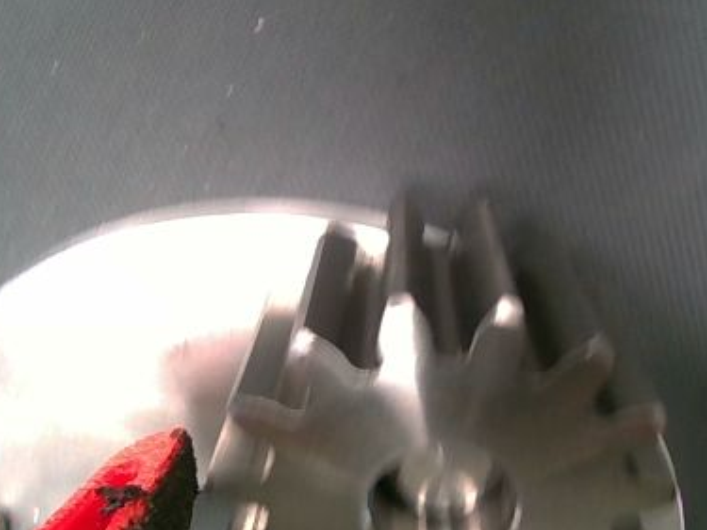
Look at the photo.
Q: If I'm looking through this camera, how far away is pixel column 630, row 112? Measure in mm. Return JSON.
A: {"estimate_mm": 93}
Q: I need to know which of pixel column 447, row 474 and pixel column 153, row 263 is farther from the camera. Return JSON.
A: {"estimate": "pixel column 153, row 263"}
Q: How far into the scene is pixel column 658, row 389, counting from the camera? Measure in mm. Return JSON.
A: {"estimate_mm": 112}
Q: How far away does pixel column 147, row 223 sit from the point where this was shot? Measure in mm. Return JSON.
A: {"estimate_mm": 104}
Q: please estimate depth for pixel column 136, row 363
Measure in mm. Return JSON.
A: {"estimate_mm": 107}
